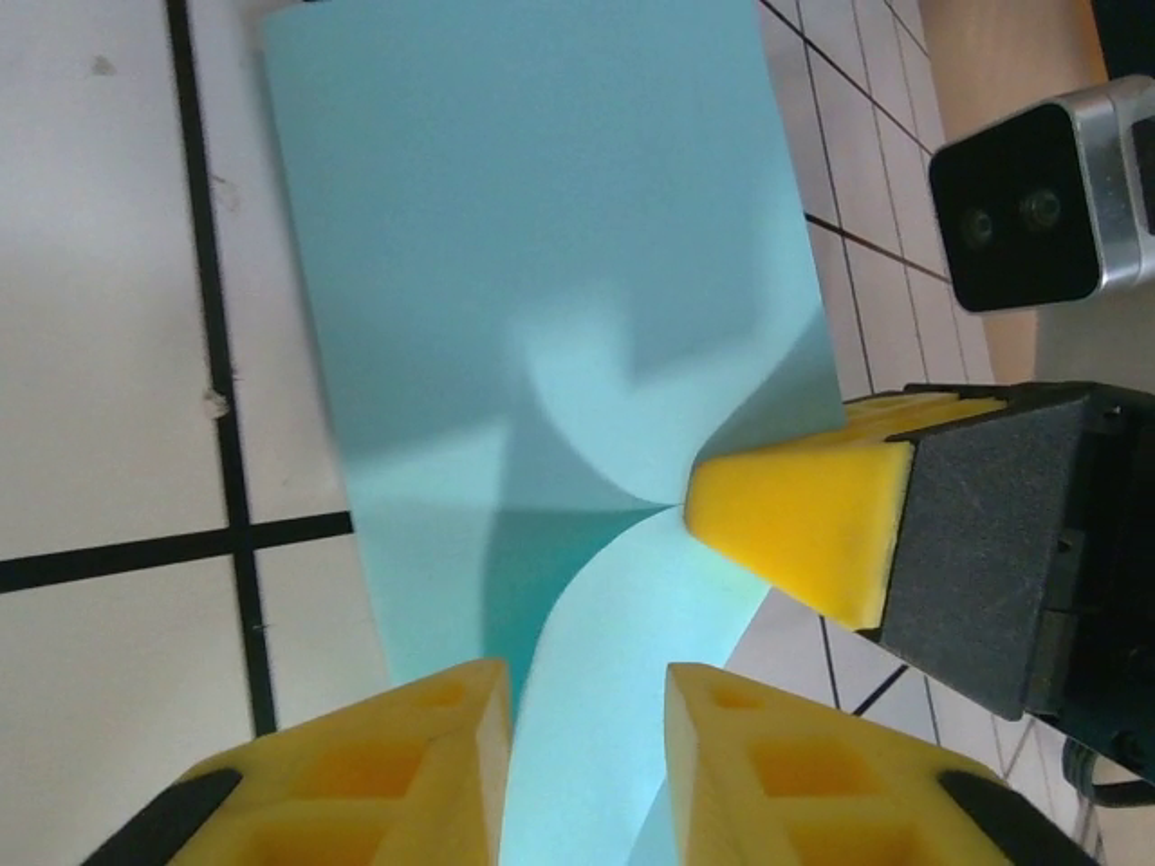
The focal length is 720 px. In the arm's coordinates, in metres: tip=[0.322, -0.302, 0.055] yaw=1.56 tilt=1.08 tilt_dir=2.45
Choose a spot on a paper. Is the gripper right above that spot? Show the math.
Paper: at (563, 287)
Going straight down, the gripper lands at: (381, 686)
Gap right in the image ≈ 0.013 m
Gap up in the image ≈ 0.071 m
Image right, in the arm's axes = (cos(yaw), sin(yaw)) = (cos(1.56), sin(1.56)) = (0.011, 1.000)
Image up, in the arm's axes = (-sin(yaw), cos(yaw)) = (-1.000, 0.011)
Move = gap right * image right + gap up * image up = 0.013 * (0.011, 1.000) + 0.071 * (-1.000, 0.011) = (-0.071, 0.014) m
New position = tip + move = (0.322, -0.302) + (-0.071, 0.014) = (0.251, -0.288) m
Distance to move = sqrt((-0.071)^2 + 0.014^2) = 0.072 m
Lined up (within 0.02 m)? 0.072 >= 0.02, so no
